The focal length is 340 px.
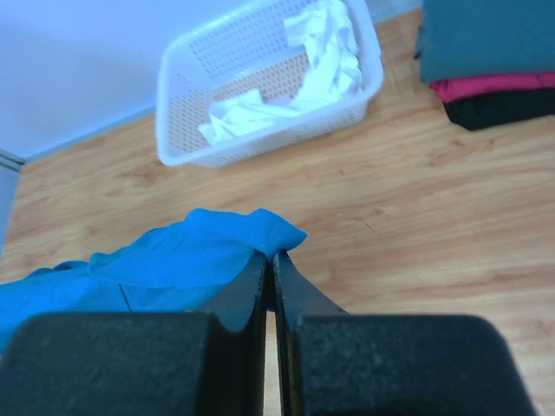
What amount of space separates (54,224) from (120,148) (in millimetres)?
224

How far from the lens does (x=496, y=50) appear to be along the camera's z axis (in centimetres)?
37.0

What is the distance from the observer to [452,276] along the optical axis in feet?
1.318

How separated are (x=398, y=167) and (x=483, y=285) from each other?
183 millimetres

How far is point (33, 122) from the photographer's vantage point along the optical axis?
76.4 centimetres

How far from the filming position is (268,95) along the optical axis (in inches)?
23.61

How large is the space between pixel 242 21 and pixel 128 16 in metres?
0.188

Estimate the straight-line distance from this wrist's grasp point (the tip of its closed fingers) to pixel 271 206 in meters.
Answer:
0.382

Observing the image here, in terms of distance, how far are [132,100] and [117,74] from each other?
0.254ft

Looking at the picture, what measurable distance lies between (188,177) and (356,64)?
0.344 m

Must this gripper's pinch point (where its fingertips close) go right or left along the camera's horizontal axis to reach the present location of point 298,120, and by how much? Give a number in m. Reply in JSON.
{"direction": "right", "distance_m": 0.034}

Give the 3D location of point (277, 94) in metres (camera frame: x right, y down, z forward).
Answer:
(0.006, -0.199, 0.593)

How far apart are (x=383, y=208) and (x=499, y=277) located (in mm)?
157

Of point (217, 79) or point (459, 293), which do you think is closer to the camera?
point (459, 293)

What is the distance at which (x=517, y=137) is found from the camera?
0.423 meters

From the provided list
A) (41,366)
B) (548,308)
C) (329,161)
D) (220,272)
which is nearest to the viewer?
(41,366)

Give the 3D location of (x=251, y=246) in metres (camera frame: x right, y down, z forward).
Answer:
(-0.010, 0.018, 0.155)

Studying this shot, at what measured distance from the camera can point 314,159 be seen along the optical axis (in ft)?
1.739

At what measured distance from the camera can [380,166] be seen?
48.3 cm

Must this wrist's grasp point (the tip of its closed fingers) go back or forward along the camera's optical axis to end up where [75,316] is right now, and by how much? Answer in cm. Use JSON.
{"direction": "back", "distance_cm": 11.6}

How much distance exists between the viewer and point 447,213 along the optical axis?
0.427 metres

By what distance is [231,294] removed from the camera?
3.49 inches

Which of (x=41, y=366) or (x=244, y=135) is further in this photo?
(x=244, y=135)

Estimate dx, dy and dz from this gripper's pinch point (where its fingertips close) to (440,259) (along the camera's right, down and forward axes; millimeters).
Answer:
(207, 45, 264)

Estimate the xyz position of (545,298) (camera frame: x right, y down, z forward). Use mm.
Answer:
(295, 100, 360)

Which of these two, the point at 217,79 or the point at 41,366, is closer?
the point at 41,366

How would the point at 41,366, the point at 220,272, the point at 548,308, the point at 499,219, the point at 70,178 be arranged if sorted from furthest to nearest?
the point at 70,178
the point at 499,219
the point at 548,308
the point at 220,272
the point at 41,366
